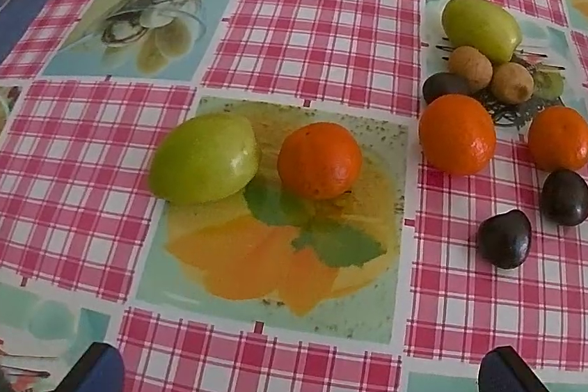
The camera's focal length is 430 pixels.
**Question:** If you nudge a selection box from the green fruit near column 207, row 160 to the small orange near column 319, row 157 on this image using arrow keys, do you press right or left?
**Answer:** Right

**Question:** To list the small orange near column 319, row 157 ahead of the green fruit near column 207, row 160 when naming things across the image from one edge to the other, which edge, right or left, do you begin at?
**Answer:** Right

